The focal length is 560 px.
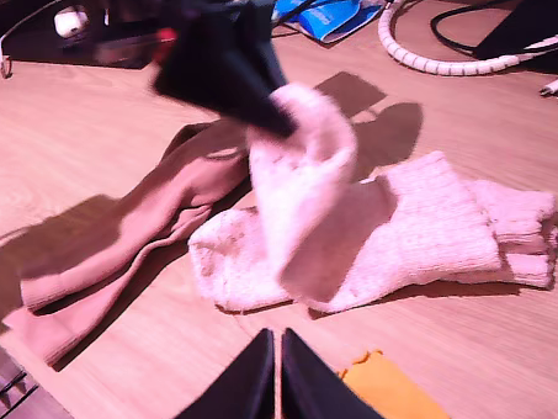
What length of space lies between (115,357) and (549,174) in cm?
32.7

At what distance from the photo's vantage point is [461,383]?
30.4 cm

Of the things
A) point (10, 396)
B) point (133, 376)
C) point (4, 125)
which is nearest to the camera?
point (133, 376)

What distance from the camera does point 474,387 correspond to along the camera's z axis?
301 millimetres

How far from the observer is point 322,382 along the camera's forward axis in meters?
0.101

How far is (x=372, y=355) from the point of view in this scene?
29.9 cm

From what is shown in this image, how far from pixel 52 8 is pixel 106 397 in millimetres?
712

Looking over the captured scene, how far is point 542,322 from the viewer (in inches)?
12.54

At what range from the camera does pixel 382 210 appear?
0.365m

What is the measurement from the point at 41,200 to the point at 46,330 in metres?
0.168

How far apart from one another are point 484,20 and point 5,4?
70.4cm

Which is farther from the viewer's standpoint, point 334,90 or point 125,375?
point 334,90

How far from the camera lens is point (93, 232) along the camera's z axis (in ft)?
1.459

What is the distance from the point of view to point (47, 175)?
55.5cm

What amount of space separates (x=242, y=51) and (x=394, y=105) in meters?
0.202

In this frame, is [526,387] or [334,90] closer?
[526,387]

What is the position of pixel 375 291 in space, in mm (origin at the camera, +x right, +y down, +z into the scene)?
(59, 51, 344)

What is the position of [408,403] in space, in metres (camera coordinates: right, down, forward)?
(0.065, 0.097, 0.277)

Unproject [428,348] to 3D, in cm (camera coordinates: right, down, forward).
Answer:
(8.7, 8.1, 32.4)

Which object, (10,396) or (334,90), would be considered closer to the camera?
(334,90)

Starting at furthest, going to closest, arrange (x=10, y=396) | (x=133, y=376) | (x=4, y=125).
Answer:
(x=10, y=396), (x=4, y=125), (x=133, y=376)

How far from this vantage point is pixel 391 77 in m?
0.536

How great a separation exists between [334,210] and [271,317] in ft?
0.270
